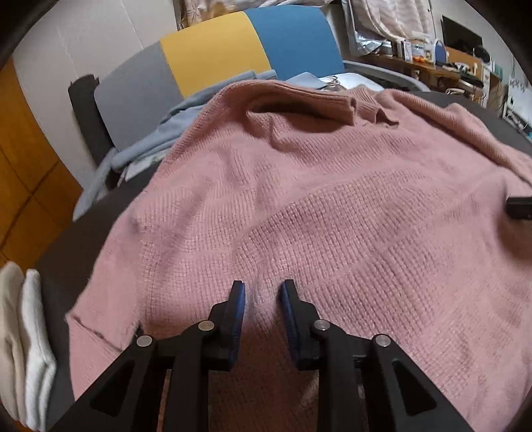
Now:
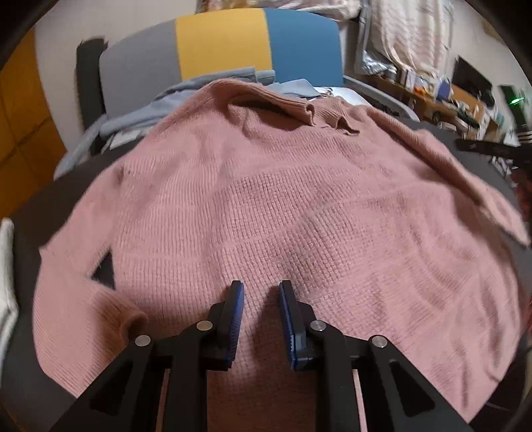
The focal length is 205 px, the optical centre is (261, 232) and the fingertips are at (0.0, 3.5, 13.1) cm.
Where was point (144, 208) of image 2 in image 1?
[171, 265]
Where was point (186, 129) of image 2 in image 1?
[204, 150]
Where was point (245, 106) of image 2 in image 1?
[266, 111]
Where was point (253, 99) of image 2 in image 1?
[275, 101]
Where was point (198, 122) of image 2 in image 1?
[216, 139]
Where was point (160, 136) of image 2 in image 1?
[176, 164]
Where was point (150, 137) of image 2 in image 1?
[164, 166]
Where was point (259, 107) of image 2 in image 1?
[282, 111]
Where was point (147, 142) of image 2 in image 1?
[162, 174]
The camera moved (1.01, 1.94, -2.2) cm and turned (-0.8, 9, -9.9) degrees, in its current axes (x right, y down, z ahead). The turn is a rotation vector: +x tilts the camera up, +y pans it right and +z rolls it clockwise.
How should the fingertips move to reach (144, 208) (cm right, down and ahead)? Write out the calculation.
Match in image 1: (171, 265)
Lens distortion: too large to triangulate
Depth: about 15.5 cm
Right of the camera: about -10.1 cm
Down from the camera: about -2.0 cm
Offset = (right, down, depth) - fingertips = (-10.1, -2.0, 15.5) - (0.0, 3.5, 13.1) = (-10.1, -5.5, 2.4) cm
Between the fingers? no
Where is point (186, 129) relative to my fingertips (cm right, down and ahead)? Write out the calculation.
Match in image 1: (204, 150)
Lens distortion: too large to triangulate
Depth: about 22.5 cm
Right of the camera: about -9.6 cm
Down from the camera: about -13.0 cm
Offset = (right, down, depth) - fingertips = (-9.6, -13.0, 22.5) - (0.0, 3.5, 13.1) = (-9.6, -16.5, 9.4) cm
Between the fingers? no
